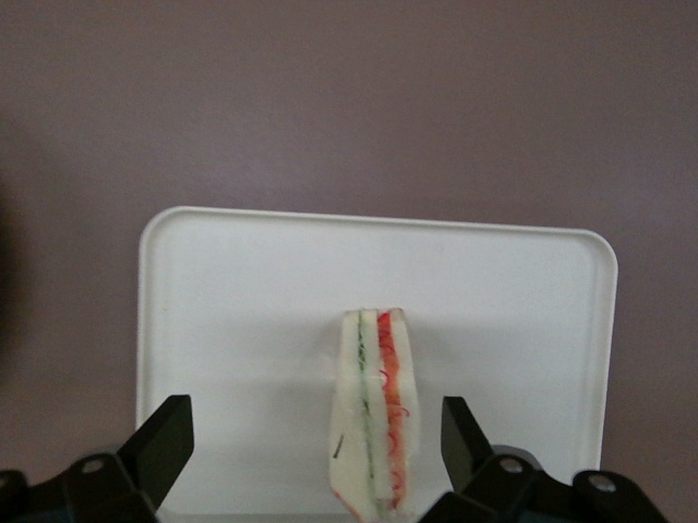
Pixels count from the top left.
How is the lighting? The lighting is rather dim, with soft shadows.
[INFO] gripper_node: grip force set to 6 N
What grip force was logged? 6 N
Given 60 cm, is the surface at 329,390 nearer the camera than that? (yes/no) yes
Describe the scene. A white rectangular tray with rounded corners sits on a plain brownish surface. A wedge-shaped sandwich with red and green layers lies on it, between two black gripper fingers at the bottom of the view.
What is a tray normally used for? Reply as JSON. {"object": "tray", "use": "holding or carrying items such as food"}
